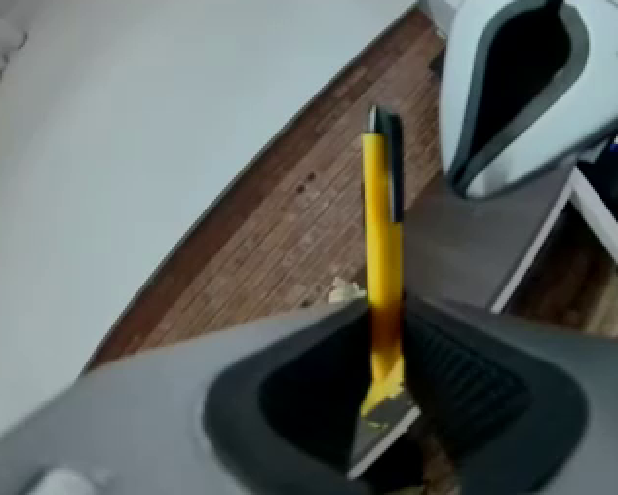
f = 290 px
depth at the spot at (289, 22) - 1017 millimetres
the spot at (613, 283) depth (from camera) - 871 millimetres
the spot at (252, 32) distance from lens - 1021 millimetres
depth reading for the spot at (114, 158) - 1132 millimetres
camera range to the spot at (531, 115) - 82 millimetres
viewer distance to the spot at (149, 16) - 968 millimetres
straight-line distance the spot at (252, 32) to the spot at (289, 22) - 168 millimetres
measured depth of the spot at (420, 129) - 1272 millimetres
